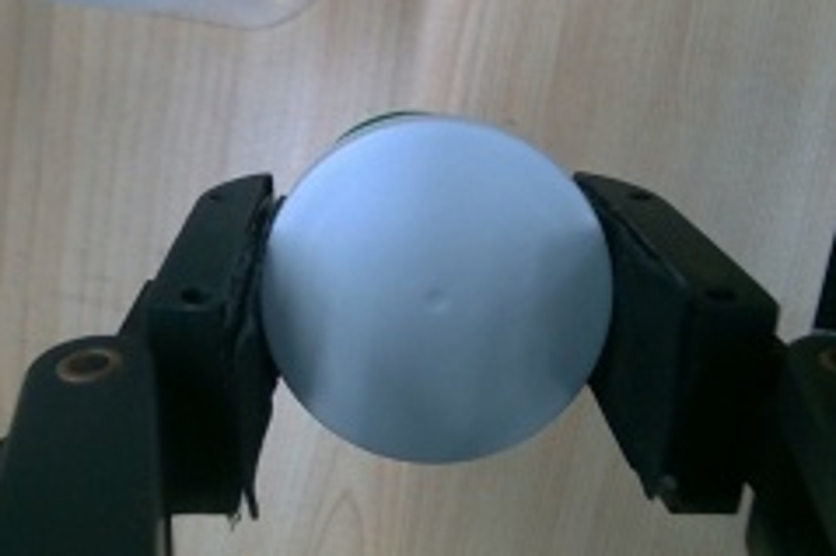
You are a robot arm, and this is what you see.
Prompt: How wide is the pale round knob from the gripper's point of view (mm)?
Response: 40 millimetres.

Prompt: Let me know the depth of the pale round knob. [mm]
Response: 85 millimetres.

